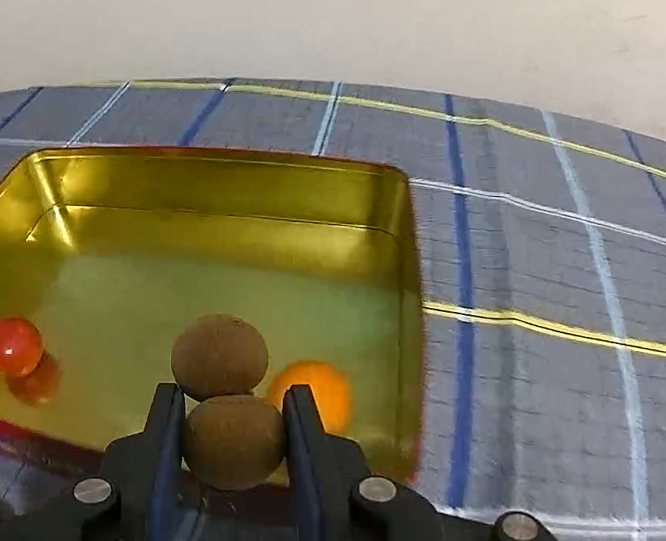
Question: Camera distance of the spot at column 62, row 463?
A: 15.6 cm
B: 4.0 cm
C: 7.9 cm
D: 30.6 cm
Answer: A

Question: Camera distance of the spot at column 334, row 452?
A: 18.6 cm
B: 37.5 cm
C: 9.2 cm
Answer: C

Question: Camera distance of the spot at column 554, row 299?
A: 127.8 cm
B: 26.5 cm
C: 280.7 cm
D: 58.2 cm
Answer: B

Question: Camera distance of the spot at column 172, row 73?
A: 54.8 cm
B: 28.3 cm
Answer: A

